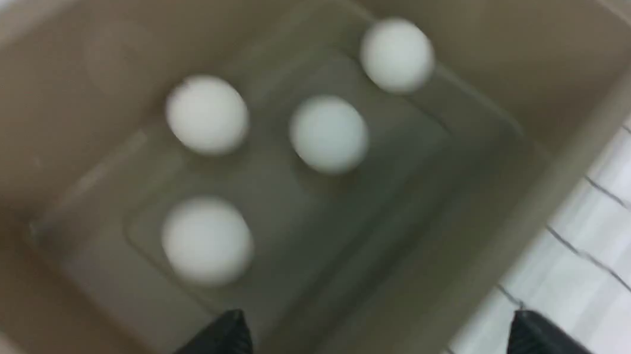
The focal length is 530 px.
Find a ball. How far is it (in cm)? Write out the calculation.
Pixel: (206, 107)
Opposite edges: (181, 142), (235, 89)
Span in the image = √((235 − 181)² + (142 − 89)²) = 76 px
Real span ≈ 3.9 cm
Distance from the camera = focal length × real span ÷ span in the image = 530 × 3.9 ÷ 76 = 27.2 cm
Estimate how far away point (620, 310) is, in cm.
30.5
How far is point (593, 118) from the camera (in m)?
0.247
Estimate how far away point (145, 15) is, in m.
0.254
